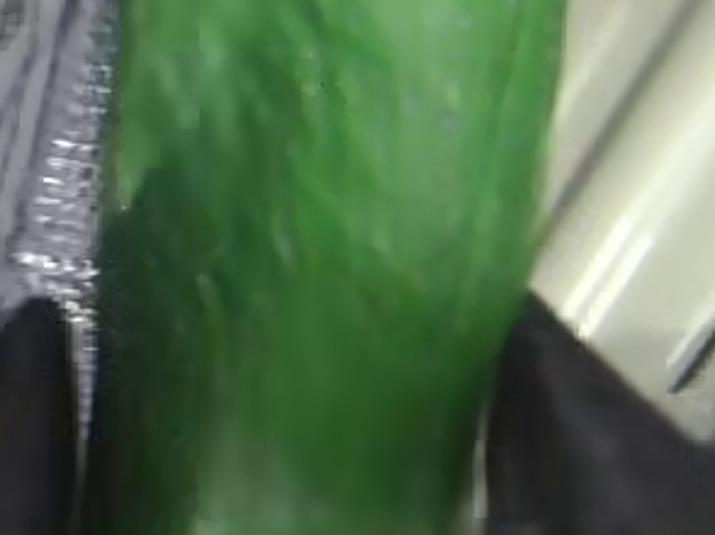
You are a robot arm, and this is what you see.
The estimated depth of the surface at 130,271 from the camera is 9.2 cm.
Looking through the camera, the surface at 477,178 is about 8.7 cm away.
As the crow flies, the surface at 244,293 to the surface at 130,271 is 1.0 cm.
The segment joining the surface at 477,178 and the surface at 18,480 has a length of 3.9 cm.
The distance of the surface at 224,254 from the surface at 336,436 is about 1.6 cm.
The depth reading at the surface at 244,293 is 8.8 cm.
